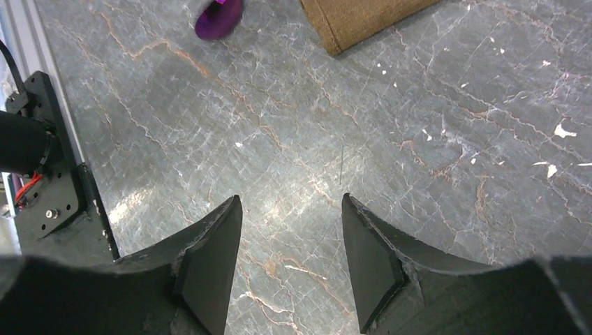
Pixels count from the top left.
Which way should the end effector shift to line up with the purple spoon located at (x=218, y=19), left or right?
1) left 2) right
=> 1) left
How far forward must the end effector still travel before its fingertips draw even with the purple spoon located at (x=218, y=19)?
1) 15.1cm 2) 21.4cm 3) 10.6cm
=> 2) 21.4cm
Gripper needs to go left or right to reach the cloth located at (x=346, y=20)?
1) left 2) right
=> 2) right
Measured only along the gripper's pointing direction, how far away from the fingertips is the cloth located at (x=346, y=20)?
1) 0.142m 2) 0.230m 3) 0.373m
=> 1) 0.142m
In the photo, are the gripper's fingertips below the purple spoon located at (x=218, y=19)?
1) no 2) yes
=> 2) yes
